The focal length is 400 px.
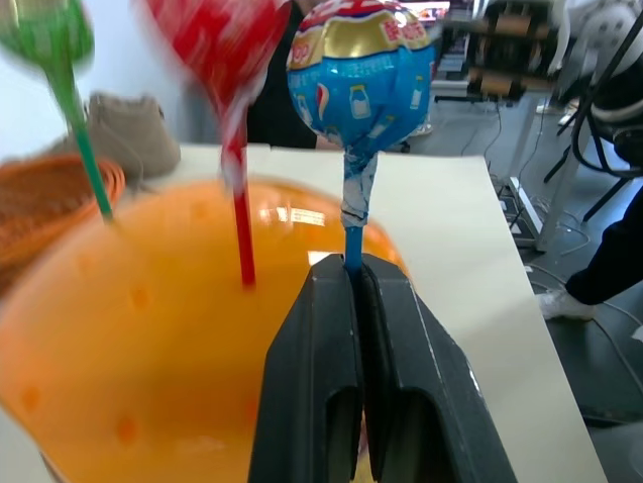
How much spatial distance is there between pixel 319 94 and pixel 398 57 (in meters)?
0.02

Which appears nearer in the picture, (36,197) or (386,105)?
(386,105)

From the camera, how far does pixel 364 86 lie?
91 mm

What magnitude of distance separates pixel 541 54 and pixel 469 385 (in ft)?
0.98

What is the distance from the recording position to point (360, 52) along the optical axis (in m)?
0.09

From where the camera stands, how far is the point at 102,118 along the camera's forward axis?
0.63m

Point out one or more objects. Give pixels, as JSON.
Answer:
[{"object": "red-pink stick", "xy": [240, 211]}]

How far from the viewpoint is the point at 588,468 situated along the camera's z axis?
275mm

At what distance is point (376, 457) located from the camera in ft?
0.22

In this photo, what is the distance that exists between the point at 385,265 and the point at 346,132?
3.3cm

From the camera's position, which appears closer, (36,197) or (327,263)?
(327,263)

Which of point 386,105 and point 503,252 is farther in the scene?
point 503,252

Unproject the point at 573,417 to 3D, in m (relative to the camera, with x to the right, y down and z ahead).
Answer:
(0.198, 0.138, 0.308)

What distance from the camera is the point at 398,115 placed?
93 mm

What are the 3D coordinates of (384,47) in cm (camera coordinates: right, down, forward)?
(1.5, -4.5, 9.3)

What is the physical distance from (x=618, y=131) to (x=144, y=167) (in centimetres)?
62.7

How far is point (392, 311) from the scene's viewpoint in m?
0.07

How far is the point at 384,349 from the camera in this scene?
0.06 m
